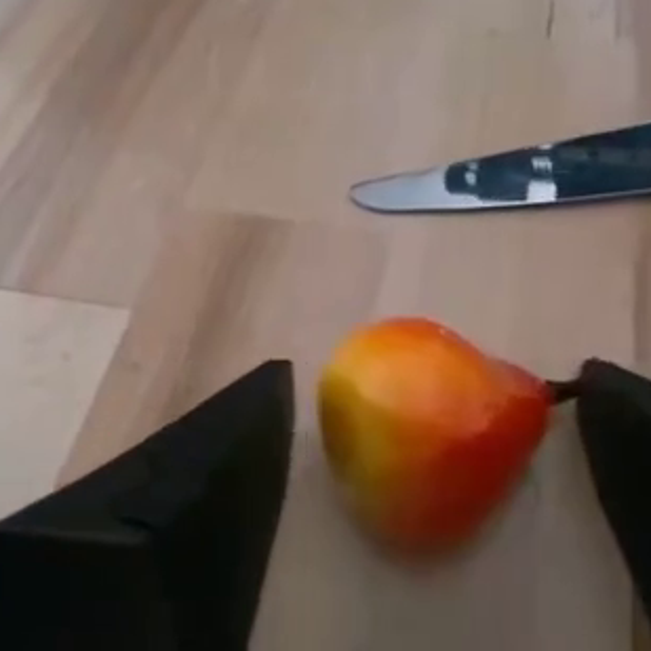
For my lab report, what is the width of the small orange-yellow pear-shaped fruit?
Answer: approx. 3.0 centimetres
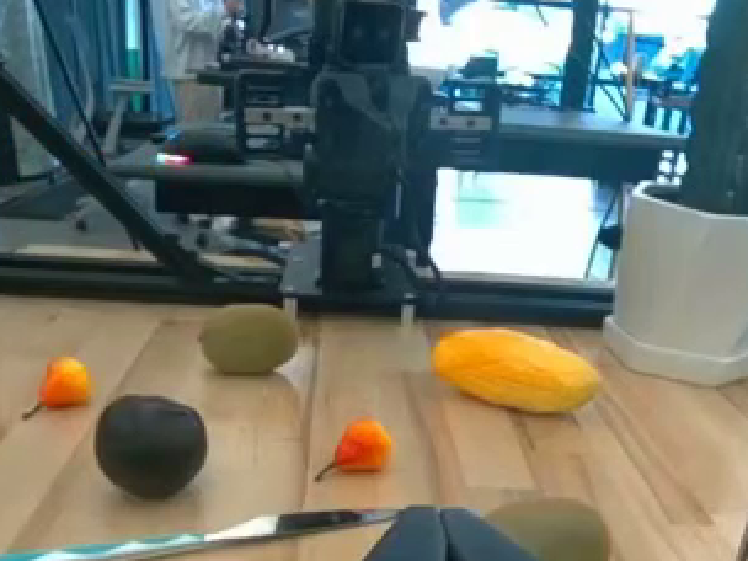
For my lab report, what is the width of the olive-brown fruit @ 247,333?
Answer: approx. 4.9 centimetres
